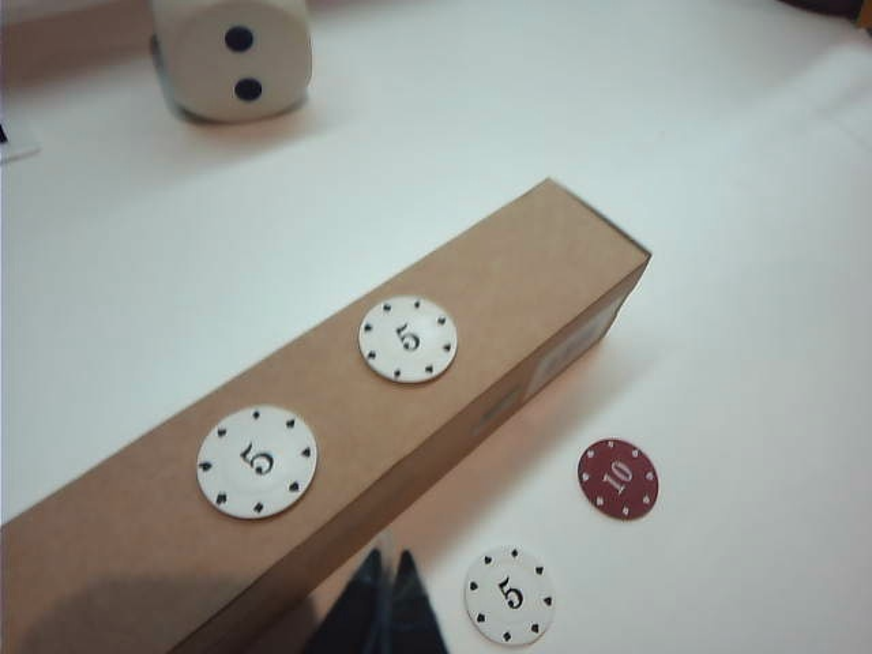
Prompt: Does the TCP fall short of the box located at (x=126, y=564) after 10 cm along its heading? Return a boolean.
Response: false

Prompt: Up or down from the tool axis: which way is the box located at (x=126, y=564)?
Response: down

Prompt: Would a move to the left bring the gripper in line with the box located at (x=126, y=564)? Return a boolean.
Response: true

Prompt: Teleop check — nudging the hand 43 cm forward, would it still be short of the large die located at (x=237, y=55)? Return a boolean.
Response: false

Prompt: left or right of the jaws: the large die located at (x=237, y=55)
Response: left

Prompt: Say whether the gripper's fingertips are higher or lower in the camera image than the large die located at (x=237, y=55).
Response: lower

